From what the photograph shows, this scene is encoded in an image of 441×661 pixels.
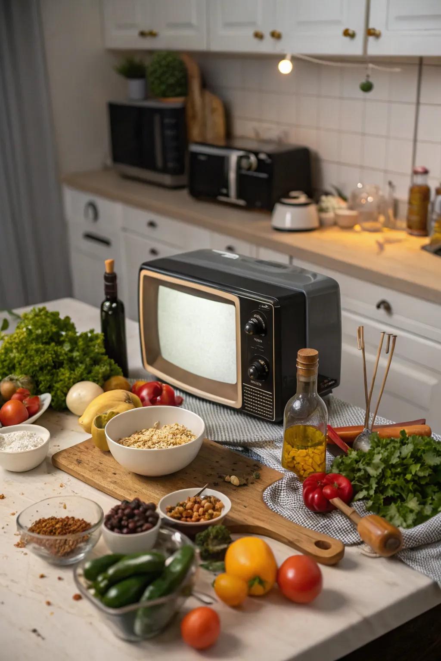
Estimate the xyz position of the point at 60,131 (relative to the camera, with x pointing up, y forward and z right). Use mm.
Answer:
(1056, 3754, -853)

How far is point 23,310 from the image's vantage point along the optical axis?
229 cm

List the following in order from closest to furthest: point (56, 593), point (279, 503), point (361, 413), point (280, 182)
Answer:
1. point (56, 593)
2. point (279, 503)
3. point (361, 413)
4. point (280, 182)

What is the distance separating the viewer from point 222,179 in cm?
306

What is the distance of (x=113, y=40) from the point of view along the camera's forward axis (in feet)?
12.0

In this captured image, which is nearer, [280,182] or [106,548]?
[106,548]

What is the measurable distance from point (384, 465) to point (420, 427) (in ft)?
0.64

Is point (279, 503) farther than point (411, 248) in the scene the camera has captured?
No

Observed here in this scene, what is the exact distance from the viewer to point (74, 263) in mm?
3887

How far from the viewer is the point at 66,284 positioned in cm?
391

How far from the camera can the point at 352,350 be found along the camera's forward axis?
245cm

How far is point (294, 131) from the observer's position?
10.7 ft

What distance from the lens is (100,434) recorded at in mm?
1332

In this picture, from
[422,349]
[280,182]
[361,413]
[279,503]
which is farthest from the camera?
[280,182]

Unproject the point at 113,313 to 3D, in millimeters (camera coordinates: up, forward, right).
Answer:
(40, 1635, -247)

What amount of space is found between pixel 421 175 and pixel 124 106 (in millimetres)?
1590

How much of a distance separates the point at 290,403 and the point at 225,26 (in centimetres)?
225

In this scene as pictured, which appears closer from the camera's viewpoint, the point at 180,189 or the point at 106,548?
the point at 106,548

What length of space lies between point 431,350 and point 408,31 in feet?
3.40

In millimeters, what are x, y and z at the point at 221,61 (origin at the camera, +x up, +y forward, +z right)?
(1351, 3549, 3)

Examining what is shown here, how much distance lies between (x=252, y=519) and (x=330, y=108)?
235cm

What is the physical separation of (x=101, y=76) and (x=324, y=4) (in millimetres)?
1667

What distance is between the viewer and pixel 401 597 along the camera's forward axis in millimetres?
998
